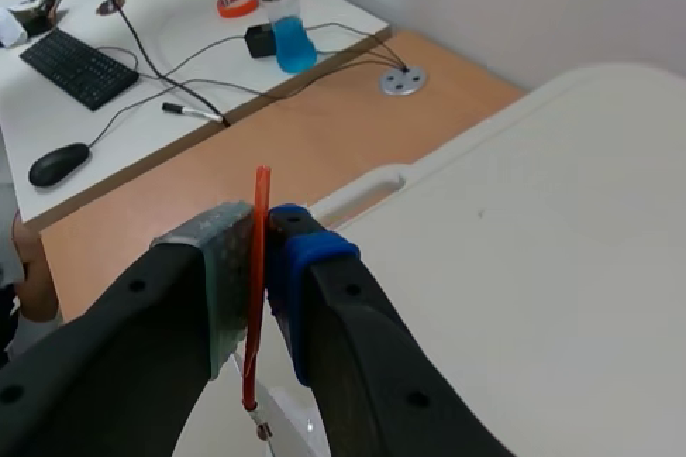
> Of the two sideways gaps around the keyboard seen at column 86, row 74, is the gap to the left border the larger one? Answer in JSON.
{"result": "no"}
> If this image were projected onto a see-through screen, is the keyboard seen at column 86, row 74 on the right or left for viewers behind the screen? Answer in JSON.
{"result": "right"}
